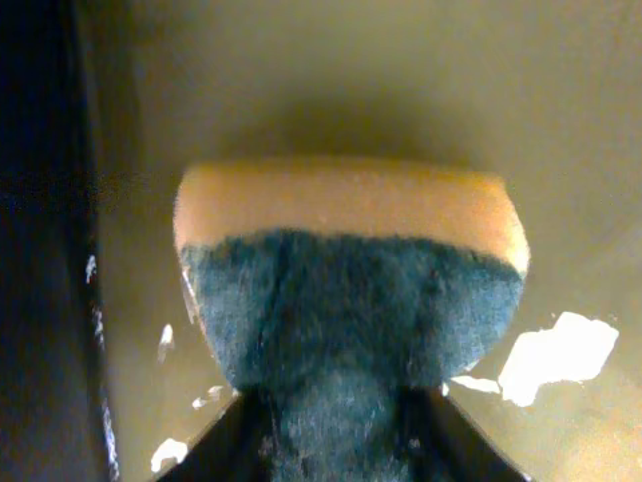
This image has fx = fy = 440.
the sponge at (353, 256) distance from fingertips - 4.3 centimetres.
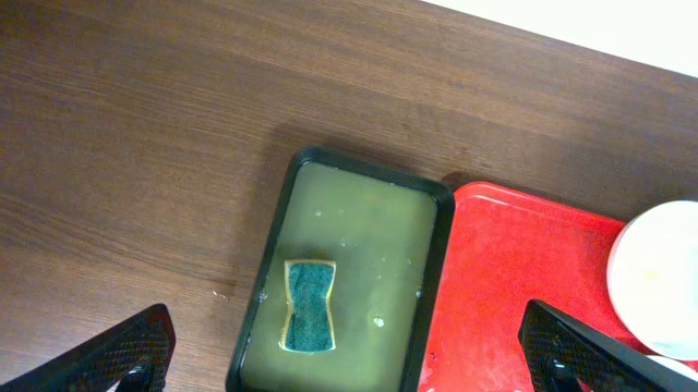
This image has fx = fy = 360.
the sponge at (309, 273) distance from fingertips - 28.2 centimetres.
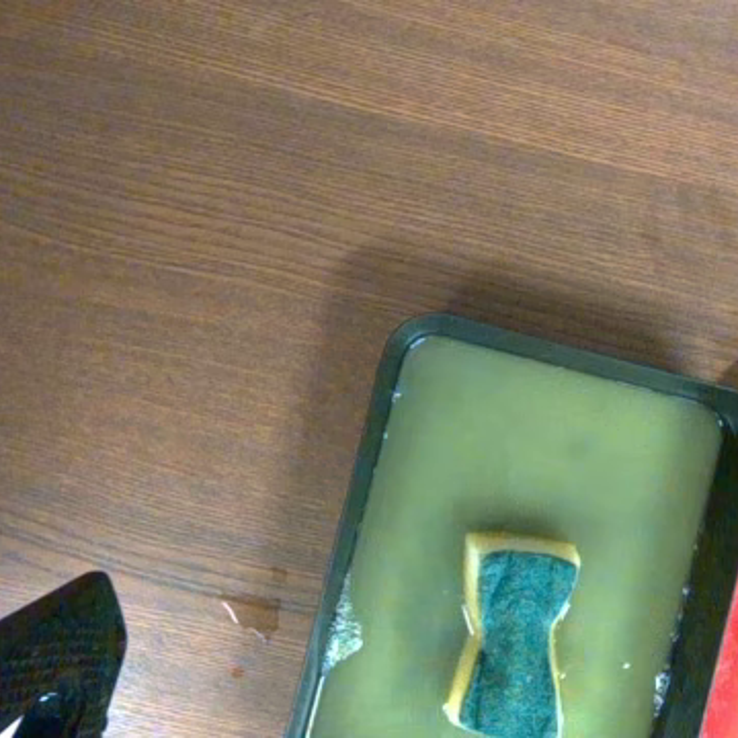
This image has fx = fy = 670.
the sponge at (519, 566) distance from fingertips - 23.1 centimetres.
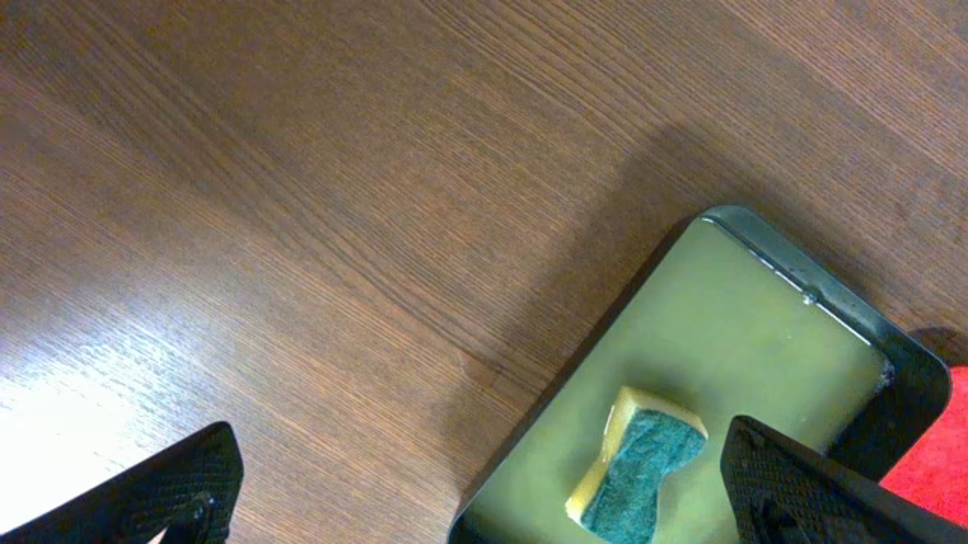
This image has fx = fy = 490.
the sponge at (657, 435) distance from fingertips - 23.3 centimetres.
